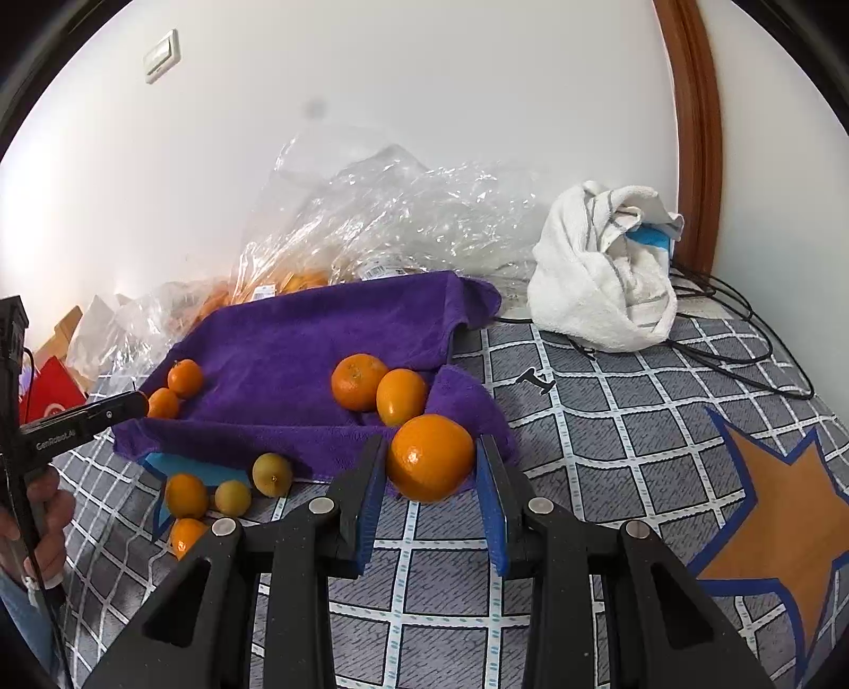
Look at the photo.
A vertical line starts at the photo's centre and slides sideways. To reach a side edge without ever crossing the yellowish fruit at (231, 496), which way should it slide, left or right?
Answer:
Right.
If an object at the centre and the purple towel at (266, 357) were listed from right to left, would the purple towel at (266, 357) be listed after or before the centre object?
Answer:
After.
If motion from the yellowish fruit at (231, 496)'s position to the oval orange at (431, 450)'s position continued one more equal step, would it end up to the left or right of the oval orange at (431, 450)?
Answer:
Right.
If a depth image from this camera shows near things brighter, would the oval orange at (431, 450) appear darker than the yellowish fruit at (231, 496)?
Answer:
No.
